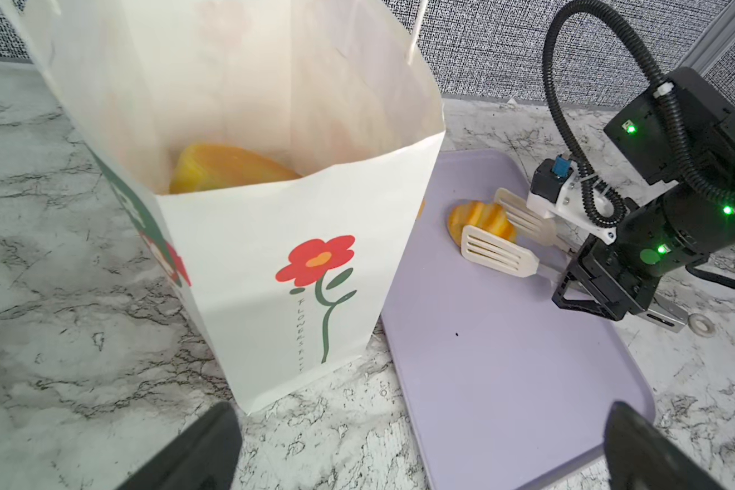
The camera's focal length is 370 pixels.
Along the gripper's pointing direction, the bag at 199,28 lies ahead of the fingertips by 22.0 cm.
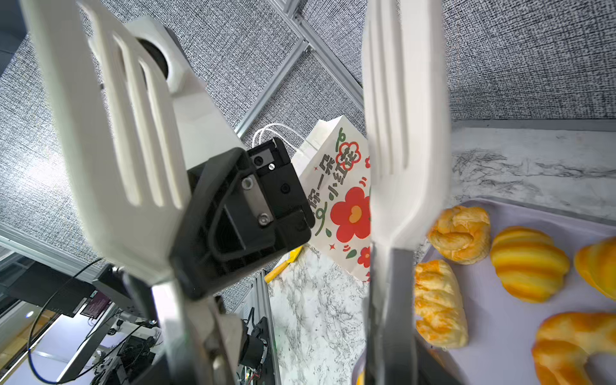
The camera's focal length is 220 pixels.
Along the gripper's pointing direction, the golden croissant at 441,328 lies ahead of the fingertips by 11.8 cm.
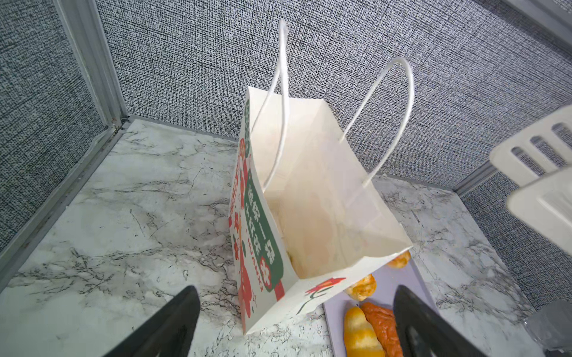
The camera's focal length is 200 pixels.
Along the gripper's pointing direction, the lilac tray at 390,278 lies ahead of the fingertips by 24.5 cm.
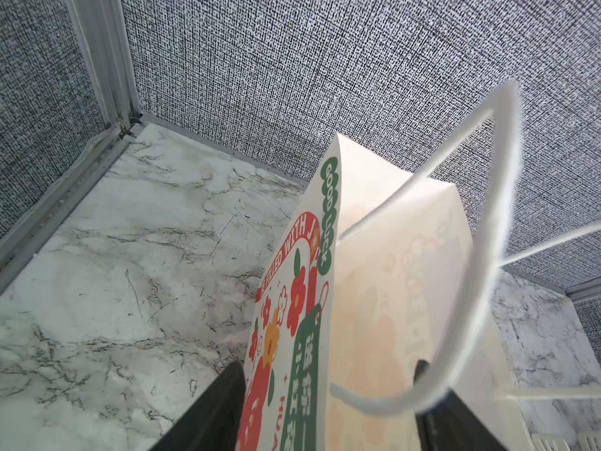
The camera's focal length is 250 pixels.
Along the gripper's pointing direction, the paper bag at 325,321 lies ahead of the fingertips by 1.7 cm.
